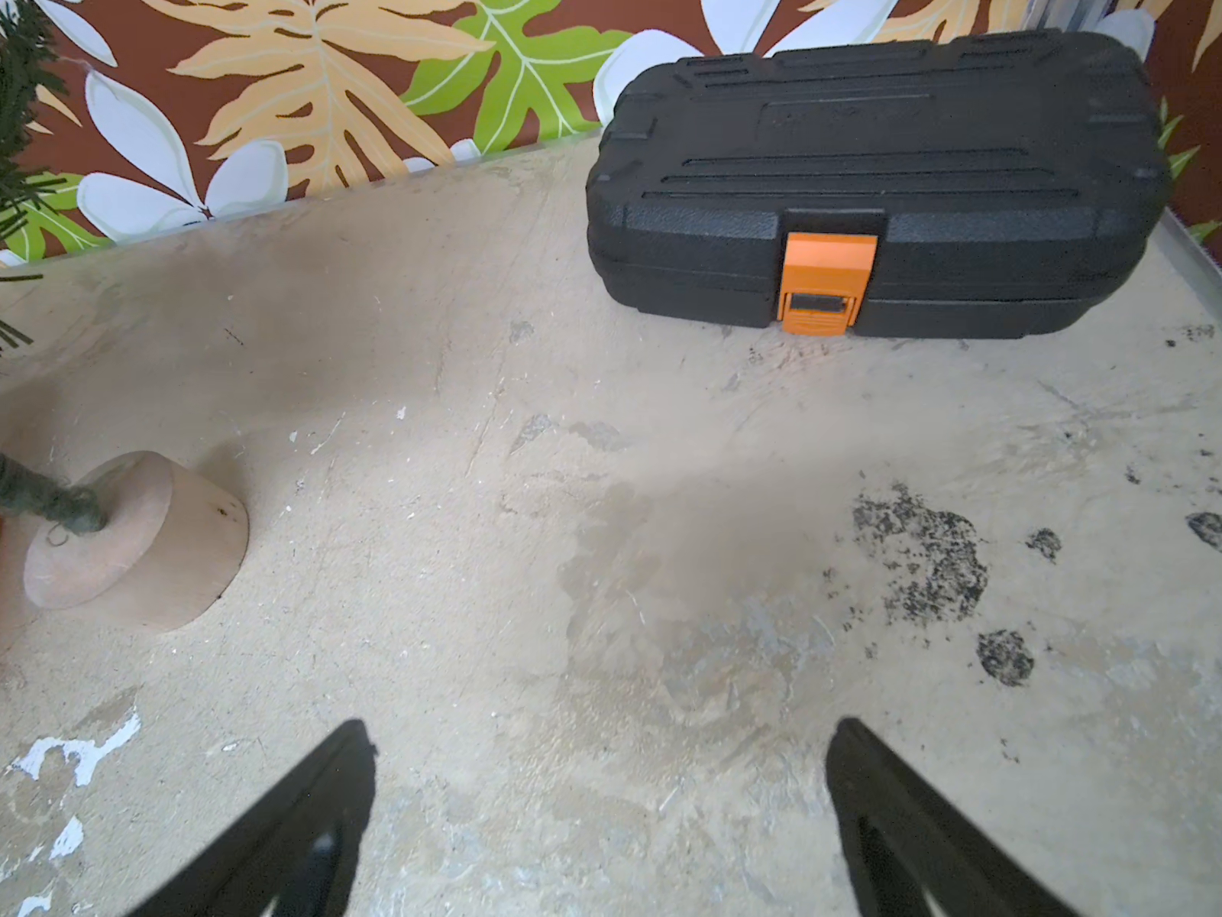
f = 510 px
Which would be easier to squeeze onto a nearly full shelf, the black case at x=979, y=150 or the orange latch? the orange latch
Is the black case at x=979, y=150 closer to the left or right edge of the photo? right
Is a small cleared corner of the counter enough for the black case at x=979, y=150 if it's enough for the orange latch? no
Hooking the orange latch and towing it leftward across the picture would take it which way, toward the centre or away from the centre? toward the centre
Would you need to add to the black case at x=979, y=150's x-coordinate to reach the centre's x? no
